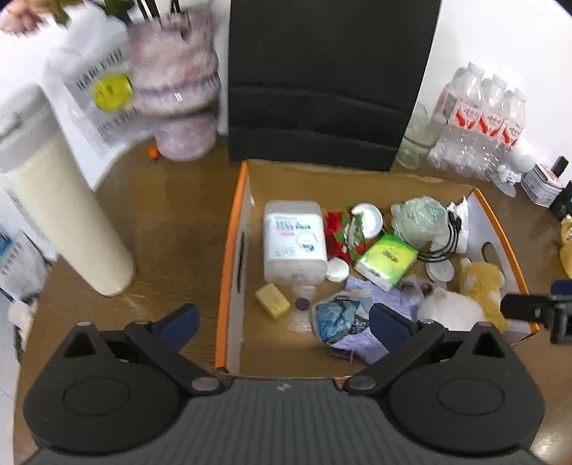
<question>farther from camera: the black paper bag or the crumpled blue wrapper?</question>
<answer>the black paper bag</answer>
<question>Give me the range from the camera to the yellow eraser-like block. [inches] Round it.</question>
<answer>10 in</answer>
